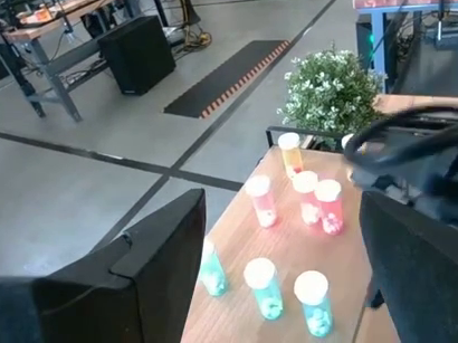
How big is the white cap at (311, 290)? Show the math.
True size ≈ 2.6 cm
Edge pixels: (311, 270), (311, 304)
Size in the image = 304 - 270 = 34 px
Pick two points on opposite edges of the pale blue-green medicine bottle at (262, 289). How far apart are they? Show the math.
True size ≈ 2.4 cm
Edge pixels: (252, 292), (278, 286)
Size in the image = sqrt((278 - 252)^2 + (292 - 286)^2) = 27 px
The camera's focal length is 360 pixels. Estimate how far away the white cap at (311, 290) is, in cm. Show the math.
Depth = focal length * true size / size in the image = 360 * 2.6 / 34 = 27.5 cm
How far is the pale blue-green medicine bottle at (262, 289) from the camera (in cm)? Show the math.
Depth = focal length * true size / size in the image = 360 * 2.4 / 27 = 32.0 cm
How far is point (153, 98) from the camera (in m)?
3.228
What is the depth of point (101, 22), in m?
3.626
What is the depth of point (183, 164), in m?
2.311
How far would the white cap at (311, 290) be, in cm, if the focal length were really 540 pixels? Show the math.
Depth = focal length * true size / size in the image = 540 * 2.6 / 34 = 41.3 cm
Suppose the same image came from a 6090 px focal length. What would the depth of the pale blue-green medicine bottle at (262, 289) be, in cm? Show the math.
Depth = focal length * true size / size in the image = 6090 * 2.4 / 27 = 541.3 cm
